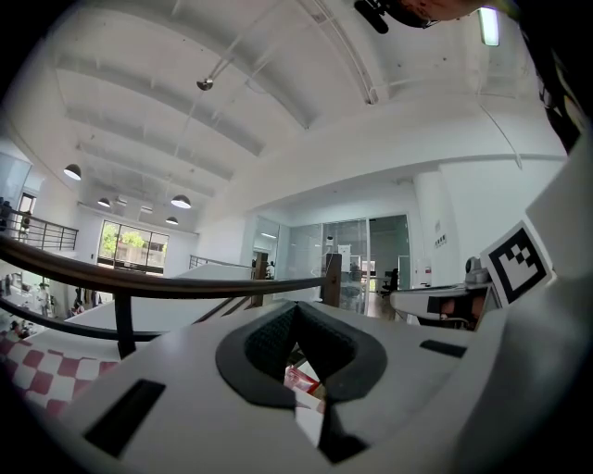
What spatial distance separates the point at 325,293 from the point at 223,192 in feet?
14.926

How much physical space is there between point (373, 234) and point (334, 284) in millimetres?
2587

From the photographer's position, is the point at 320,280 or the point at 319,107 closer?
the point at 320,280

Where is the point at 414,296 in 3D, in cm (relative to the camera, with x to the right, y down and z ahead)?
(14.2, 7.3, 12.9)

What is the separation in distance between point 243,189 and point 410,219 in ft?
13.332

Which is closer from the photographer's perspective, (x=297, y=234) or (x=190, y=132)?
(x=190, y=132)

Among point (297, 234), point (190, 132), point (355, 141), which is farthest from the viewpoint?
point (297, 234)

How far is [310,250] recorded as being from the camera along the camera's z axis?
13.349ft

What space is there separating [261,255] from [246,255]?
1168 mm

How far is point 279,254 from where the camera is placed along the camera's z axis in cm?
437.0

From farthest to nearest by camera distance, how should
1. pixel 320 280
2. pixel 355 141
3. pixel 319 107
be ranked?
1. pixel 319 107
2. pixel 355 141
3. pixel 320 280

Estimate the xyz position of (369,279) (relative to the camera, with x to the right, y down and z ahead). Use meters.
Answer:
(1.729, 1.027, 2.992)

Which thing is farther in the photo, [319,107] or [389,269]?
[389,269]

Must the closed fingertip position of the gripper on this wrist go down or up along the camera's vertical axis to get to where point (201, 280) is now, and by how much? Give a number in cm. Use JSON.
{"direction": "down", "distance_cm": 13.4}

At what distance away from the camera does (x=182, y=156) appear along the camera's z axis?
9.684 ft

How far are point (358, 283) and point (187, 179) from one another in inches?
247.63

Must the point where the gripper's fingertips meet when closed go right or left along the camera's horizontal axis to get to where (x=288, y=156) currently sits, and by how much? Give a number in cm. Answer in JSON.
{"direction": "left", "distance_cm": 14.1}

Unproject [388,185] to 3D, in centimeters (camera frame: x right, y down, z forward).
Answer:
(228.7, -123.2, 296.7)

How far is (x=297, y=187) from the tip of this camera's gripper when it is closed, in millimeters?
2151

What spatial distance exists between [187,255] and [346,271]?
639.1cm

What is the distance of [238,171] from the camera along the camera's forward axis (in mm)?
3967

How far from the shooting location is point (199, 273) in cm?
172.6

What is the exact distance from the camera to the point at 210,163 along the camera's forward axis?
3.606 m

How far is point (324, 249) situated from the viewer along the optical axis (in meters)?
3.798

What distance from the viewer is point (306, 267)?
158.45 inches

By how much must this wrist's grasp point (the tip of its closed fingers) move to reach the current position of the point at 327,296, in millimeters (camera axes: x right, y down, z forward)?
(338, 612, 1317)

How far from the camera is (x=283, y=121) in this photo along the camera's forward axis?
7.705ft
